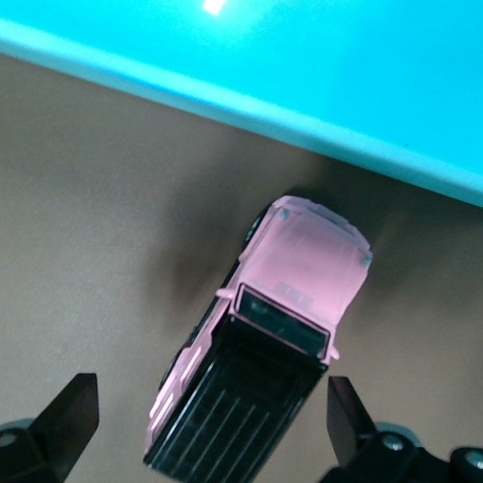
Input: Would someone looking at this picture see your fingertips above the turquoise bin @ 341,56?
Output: no
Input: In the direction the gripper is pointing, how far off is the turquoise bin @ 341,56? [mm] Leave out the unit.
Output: 30
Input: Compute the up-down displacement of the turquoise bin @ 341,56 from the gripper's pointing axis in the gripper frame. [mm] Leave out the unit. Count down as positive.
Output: -141
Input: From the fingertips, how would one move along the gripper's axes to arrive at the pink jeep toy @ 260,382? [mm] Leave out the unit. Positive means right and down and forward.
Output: (17, -15, -28)
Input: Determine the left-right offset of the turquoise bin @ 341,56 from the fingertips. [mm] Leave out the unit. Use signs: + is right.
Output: 56
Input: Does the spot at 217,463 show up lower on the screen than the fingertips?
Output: yes
